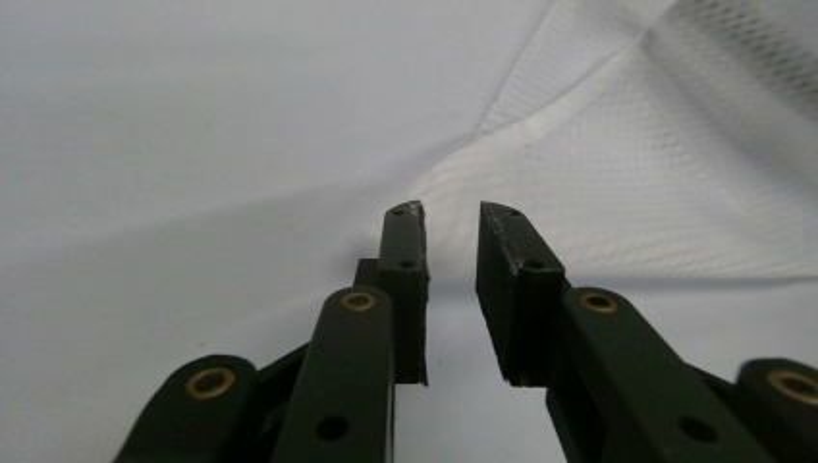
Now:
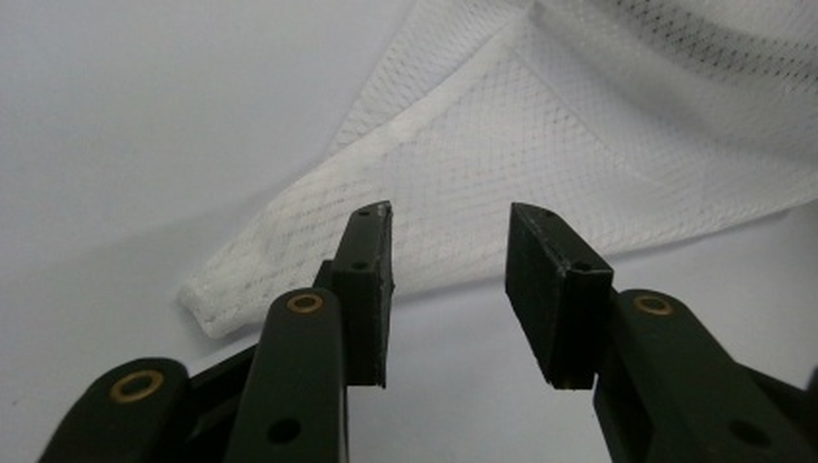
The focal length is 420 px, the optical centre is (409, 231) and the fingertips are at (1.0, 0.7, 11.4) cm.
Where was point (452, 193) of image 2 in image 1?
[566, 200]
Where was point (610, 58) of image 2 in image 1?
[714, 95]
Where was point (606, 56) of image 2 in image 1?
[710, 93]
